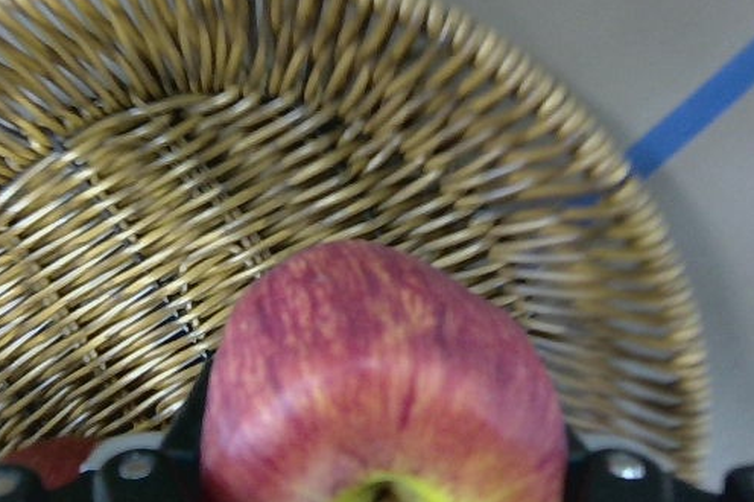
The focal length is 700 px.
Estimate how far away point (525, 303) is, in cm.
19.6
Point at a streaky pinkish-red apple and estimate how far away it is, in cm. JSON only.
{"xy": [382, 379], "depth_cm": 10.4}
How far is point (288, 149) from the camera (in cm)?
19.9
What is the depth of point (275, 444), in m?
0.105
